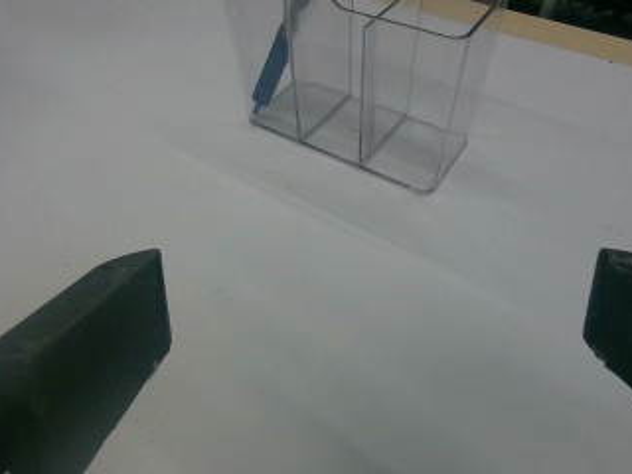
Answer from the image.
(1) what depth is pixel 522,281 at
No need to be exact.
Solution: roughly 0.19 m
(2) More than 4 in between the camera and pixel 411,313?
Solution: yes
